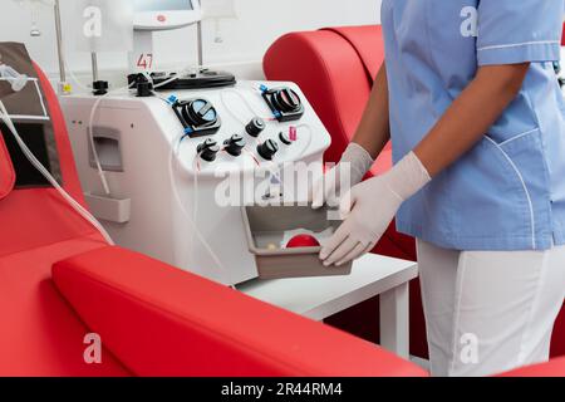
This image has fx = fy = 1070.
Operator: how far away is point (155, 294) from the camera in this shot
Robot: approximately 188 centimeters
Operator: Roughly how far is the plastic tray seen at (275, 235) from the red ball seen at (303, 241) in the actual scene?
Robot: approximately 14 centimeters
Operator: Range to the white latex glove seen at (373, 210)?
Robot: approximately 209 centimeters
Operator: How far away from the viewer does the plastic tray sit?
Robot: approximately 234 centimeters
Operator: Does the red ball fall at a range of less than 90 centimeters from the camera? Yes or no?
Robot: no
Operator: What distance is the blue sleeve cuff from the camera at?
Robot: approximately 197 centimeters
